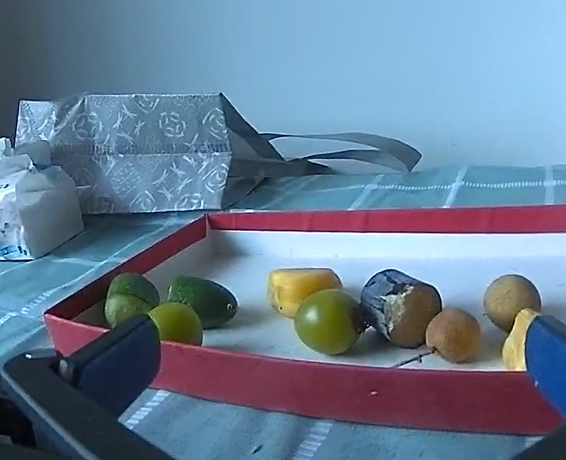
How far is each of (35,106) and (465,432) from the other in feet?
2.003

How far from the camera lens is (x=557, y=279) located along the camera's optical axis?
319 mm

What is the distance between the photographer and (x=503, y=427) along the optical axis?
20.7 centimetres

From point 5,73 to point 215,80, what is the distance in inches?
20.37

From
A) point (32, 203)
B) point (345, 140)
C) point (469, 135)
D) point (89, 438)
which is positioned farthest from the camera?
point (469, 135)

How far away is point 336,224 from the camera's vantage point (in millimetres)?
421

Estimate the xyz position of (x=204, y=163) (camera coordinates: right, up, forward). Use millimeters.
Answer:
(-80, 67, 576)

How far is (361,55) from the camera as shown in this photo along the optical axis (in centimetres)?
77.4

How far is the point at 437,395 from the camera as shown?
211 millimetres

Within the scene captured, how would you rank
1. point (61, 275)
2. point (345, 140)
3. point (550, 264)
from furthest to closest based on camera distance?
1. point (345, 140)
2. point (61, 275)
3. point (550, 264)

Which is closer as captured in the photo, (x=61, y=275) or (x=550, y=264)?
(x=550, y=264)

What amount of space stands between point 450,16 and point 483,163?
8.10 inches

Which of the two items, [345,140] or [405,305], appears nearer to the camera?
[405,305]

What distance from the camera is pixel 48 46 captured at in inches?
39.49

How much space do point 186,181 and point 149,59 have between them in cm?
43.3

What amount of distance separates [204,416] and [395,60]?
2.030 feet

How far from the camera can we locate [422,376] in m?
0.209

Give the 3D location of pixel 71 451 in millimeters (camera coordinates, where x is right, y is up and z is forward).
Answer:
(-29, -30, 69)

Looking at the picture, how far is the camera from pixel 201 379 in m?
0.266

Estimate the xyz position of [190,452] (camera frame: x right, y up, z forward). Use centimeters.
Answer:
(-4.2, -9.8, 23.8)

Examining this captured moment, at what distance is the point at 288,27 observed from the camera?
0.806m

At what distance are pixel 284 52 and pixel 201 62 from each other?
146 millimetres

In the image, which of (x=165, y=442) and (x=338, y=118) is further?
(x=338, y=118)
